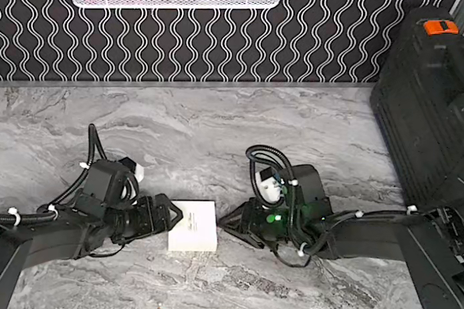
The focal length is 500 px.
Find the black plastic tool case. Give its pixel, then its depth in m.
(427, 99), 0.922 m
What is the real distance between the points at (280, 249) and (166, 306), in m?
0.247
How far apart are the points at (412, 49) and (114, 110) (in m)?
0.642
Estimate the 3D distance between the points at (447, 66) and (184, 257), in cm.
60.2
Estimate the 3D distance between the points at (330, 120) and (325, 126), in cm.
3.3
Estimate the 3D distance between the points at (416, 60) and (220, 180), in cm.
44.2
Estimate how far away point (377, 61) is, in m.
1.220
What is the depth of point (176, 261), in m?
0.943
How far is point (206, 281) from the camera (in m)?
0.921
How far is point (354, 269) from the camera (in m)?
0.932
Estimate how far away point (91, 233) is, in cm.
72.1
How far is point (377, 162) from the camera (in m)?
1.090
